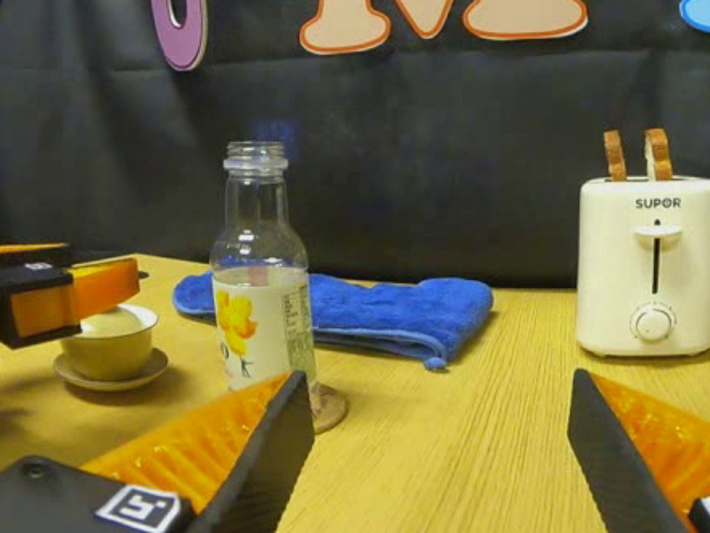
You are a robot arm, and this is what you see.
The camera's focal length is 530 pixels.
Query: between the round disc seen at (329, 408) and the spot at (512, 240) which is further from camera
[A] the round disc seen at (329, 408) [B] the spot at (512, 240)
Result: B
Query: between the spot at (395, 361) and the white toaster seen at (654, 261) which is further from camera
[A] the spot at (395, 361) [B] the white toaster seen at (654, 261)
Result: A
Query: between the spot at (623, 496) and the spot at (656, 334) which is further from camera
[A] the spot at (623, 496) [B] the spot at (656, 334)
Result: B
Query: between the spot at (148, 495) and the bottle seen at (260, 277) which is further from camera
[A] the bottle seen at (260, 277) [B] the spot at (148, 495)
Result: A
